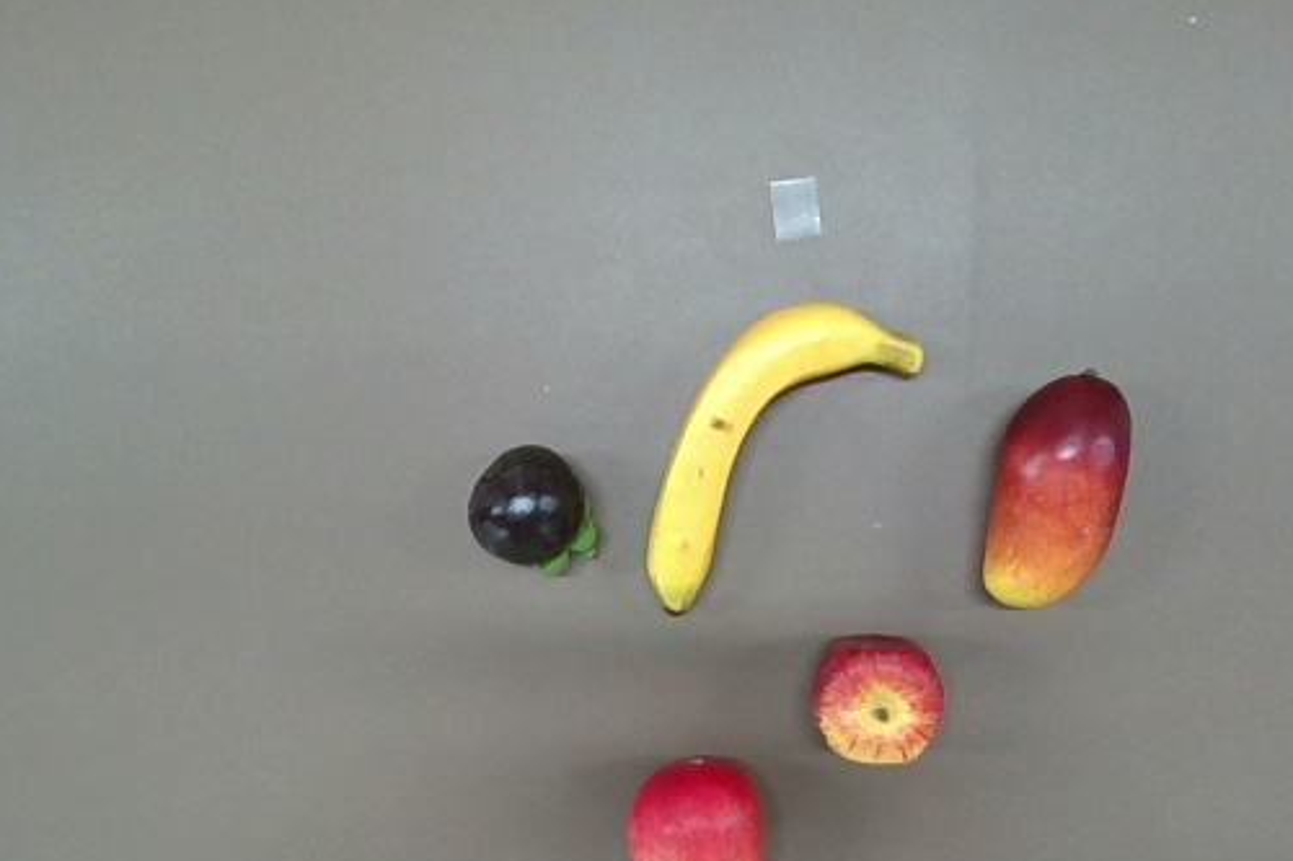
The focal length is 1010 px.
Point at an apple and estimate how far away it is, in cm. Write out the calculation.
Position in the image: (880, 701)
Edges: (813, 700), (945, 700)
Size in pixels = 945 - 813 = 132 px
Physical size ~ 6.6 cm
Distance = focal length * physical size / size in pixels = 1010 * 6.6 / 132 = 50.5 cm
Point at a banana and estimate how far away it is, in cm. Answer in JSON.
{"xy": [735, 440], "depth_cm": 51.3}
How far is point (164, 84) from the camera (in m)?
0.532
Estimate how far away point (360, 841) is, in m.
0.603
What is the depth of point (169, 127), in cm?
53.6
